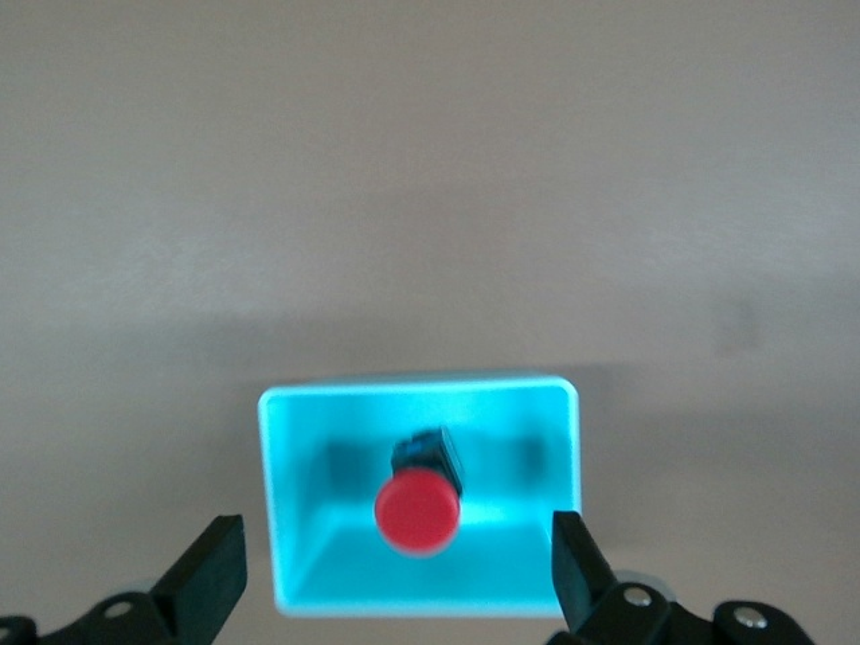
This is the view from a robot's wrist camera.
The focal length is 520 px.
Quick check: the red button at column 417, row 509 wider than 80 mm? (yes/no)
No.
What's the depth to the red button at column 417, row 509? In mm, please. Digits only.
230
